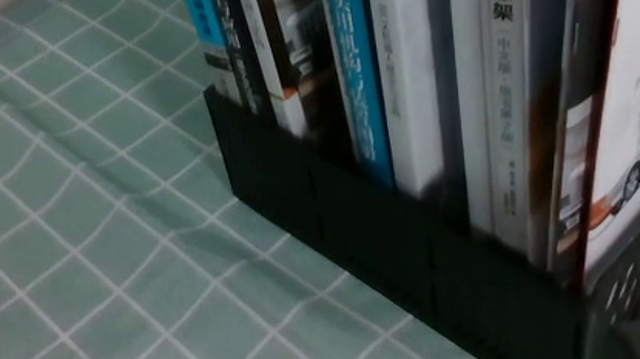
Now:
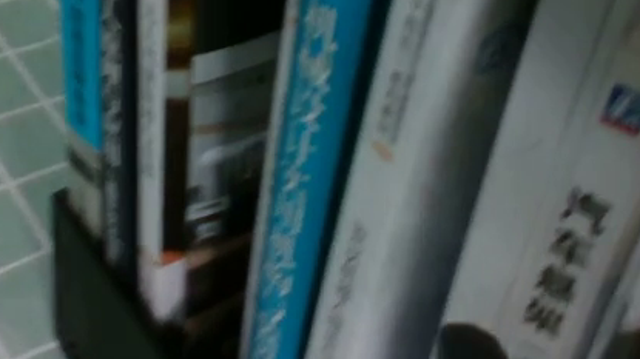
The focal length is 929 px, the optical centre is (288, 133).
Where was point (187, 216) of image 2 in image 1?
[291, 61]
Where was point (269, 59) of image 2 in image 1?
out of view
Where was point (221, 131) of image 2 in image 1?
[293, 4]
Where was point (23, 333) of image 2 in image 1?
[213, 200]
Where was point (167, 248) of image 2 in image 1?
[285, 87]
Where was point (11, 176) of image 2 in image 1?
[164, 117]
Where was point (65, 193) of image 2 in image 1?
[212, 87]
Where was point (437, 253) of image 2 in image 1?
[425, 8]
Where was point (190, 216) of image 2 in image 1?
[292, 61]
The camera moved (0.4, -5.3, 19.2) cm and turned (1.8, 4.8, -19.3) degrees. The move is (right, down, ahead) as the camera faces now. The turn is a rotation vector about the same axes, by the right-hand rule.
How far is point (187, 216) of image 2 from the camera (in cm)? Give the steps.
Same point in image 1: (291, 61)
Lens distortion: small
Without the rotation = (291, 61) rotated by (-1.8, -4.8, 19.3) degrees = (233, 82)
Disparity in y = 82 − 216 = -134 px
Pixels from centre = 82 − 133 = -51 px
Depth = (focal length × move down − pixels from centre × move ahead) ÷ disparity = (929 × (-5.3) − (-51) × 19.2) ÷ (-134) = (-4923.7 − (-979.2)) ÷ (-134) = -3944.5 ÷ (-134) = 29.4 cm
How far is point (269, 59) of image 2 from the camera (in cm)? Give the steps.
Same point in image 1: out of view, so can't triangulate
Depth ≈ 27.9 cm
